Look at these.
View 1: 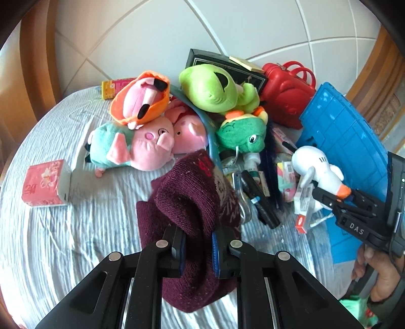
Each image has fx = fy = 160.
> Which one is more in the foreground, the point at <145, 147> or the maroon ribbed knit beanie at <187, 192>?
the maroon ribbed knit beanie at <187, 192>
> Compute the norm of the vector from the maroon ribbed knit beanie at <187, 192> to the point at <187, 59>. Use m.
0.581 metres
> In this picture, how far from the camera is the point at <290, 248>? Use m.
0.307 metres
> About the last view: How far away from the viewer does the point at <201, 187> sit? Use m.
0.100 metres
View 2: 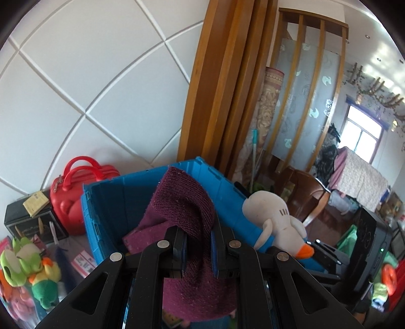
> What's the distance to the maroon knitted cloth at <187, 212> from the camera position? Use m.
0.096 metres
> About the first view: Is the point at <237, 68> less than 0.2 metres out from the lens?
no
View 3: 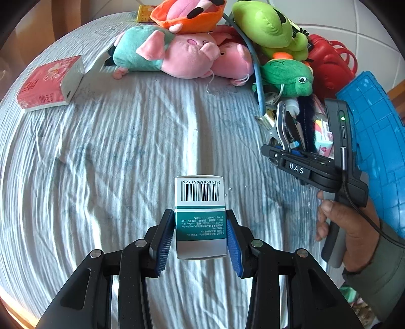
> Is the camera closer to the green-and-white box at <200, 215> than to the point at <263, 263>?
no
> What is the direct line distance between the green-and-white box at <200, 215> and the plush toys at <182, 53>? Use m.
0.228 metres
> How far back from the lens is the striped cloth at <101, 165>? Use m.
0.169 metres
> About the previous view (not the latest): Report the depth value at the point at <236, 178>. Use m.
1.238 metres
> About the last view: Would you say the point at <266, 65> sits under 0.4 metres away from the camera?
yes
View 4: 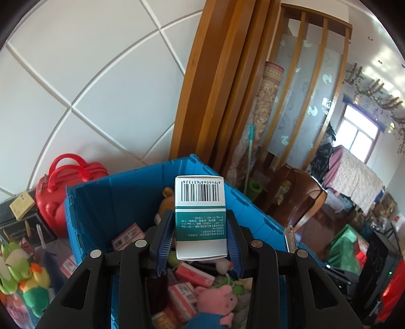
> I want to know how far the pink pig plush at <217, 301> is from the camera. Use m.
0.276 metres
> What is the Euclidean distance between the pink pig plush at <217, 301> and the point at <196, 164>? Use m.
0.407 metres
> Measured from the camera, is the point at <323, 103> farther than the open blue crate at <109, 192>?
yes
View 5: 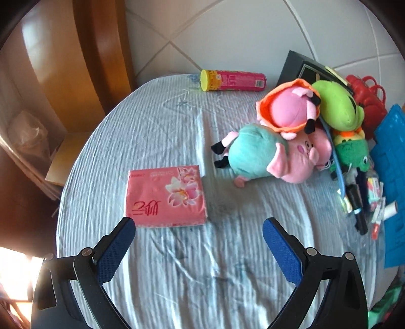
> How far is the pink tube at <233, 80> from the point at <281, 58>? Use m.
0.245 metres
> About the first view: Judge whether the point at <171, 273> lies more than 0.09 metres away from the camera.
no
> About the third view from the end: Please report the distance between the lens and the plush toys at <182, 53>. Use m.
0.186 metres
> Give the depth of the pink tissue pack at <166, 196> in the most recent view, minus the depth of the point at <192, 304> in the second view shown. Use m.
0.125 metres
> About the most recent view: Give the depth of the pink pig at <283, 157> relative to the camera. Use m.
0.233 metres
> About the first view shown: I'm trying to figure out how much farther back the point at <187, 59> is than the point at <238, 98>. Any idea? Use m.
0.157 metres
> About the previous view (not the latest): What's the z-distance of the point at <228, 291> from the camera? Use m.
0.301 metres
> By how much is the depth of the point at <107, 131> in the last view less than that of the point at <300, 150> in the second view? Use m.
0.838 metres
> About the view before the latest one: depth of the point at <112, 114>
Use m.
0.491 metres
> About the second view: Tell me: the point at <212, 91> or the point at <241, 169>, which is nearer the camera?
the point at <212, 91>
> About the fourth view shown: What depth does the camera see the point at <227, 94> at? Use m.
0.651 metres
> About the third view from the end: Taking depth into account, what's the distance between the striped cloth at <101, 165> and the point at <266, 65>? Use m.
0.343 metres
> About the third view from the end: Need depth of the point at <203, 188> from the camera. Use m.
0.109 metres
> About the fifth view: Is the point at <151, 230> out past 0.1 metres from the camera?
yes
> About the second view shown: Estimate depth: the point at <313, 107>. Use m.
0.982 metres
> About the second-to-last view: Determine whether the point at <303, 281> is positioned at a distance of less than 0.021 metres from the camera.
no
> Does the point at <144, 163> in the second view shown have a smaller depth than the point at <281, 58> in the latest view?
no
